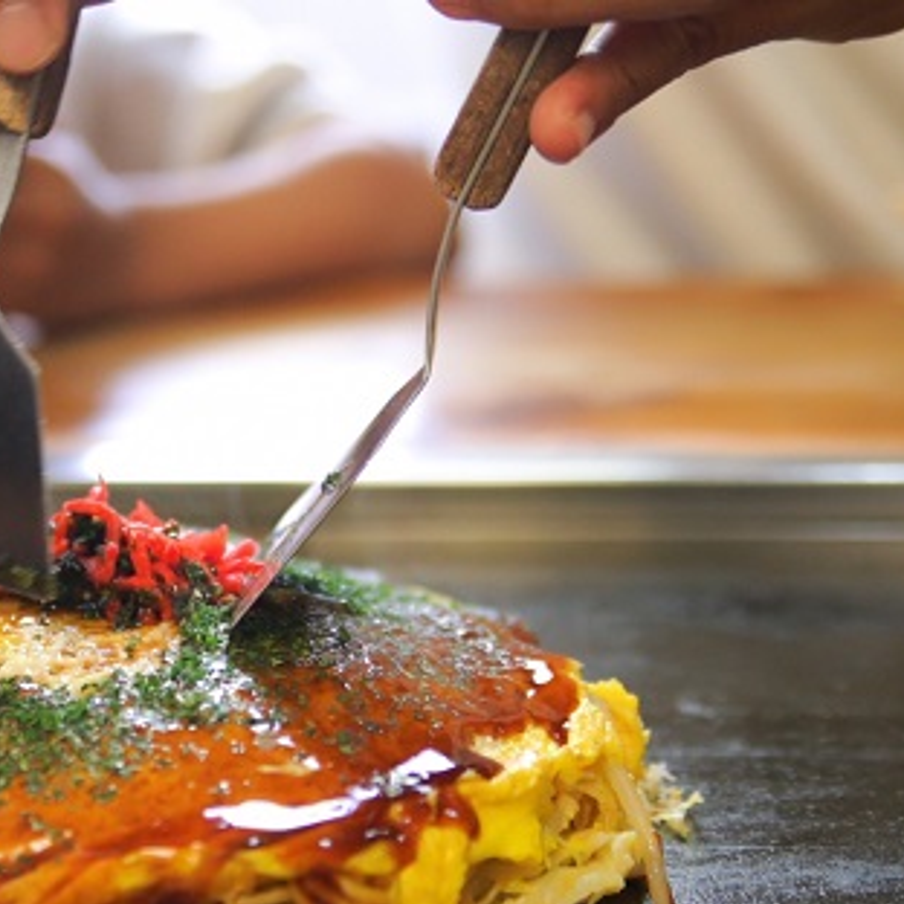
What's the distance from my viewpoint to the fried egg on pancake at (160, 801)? 61.3 cm
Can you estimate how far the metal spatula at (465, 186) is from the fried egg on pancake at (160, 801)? 16.1 cm
